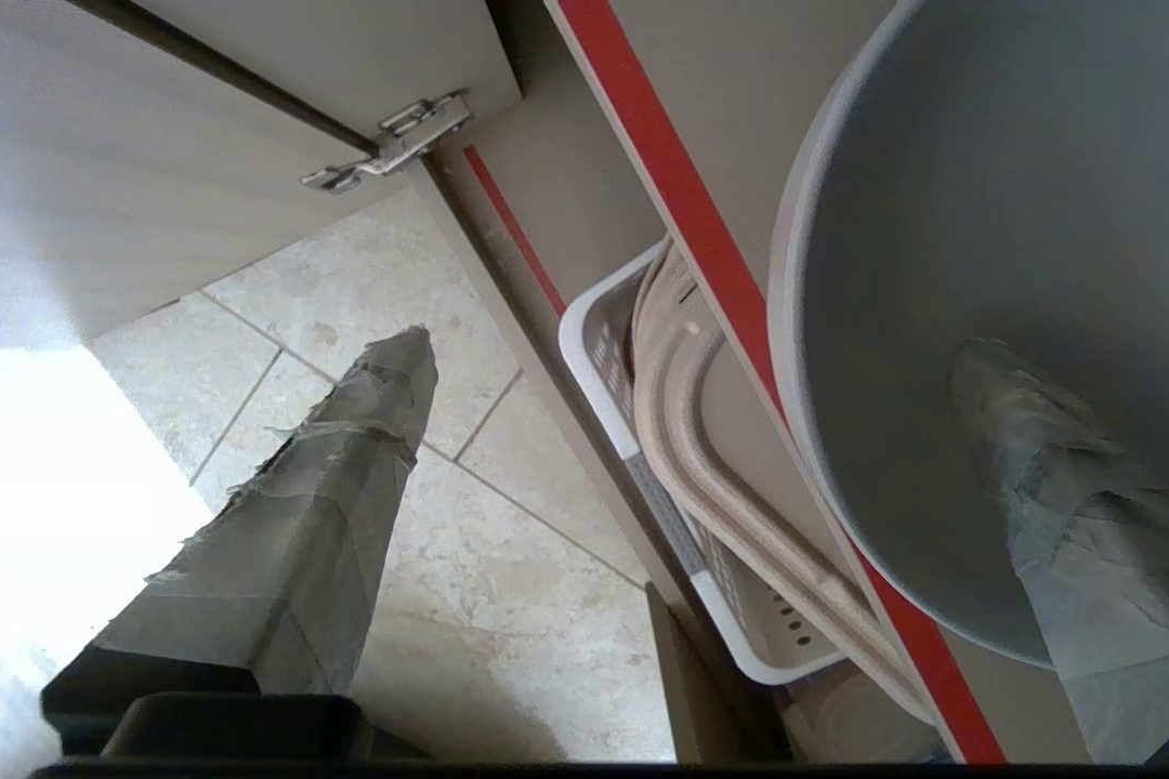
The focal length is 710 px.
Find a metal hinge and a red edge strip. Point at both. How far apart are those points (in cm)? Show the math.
Metal hinge: at (435, 117), depth ≈ 44.2 cm
Red edge strip: at (738, 304), depth ≈ 15.9 cm
Difference in the image plane ≈ 21.7 cm
Depth difference = 44.2 - 15.9 = 28.3 cm
Distance = √(difference in the image plane² + depth difference²) = √(21.7² + 28.3²) = 35.7 cm
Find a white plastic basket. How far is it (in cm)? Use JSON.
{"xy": [782, 650], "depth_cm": 42.4}
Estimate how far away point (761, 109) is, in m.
0.148
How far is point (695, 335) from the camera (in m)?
0.261
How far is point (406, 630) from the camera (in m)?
0.693
